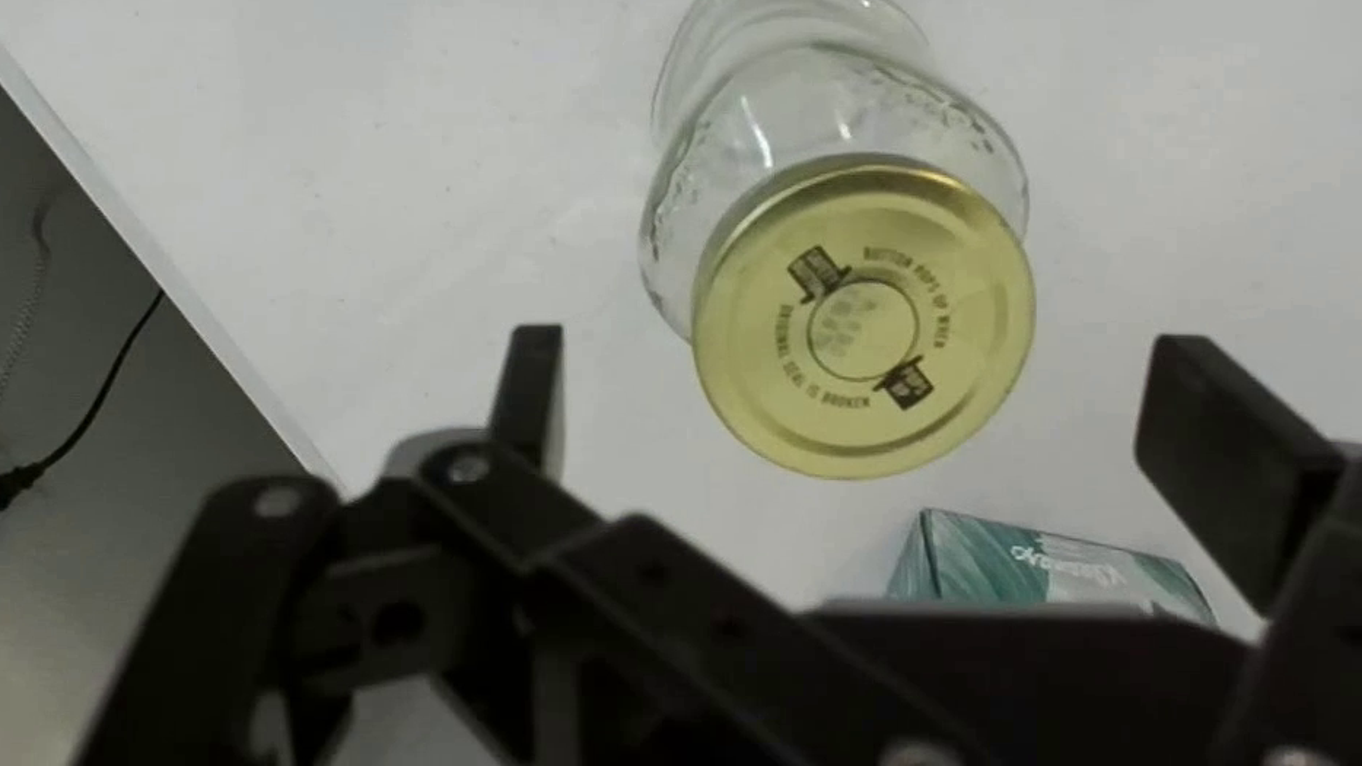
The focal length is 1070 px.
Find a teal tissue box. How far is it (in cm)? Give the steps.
Location: (1028, 568)
Opposite edges: (900, 554), (1196, 584)
Span in pixels = sqrt((1196 - 900)^2 + (584 - 554)^2) = 298 px
Actual span: about 11.7 cm
Depth = focal length * actual span / span in pixels = 1070 * 11.7 / 298 = 42.0 cm
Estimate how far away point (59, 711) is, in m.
0.73
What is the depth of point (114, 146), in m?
0.38
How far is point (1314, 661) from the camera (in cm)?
8.0
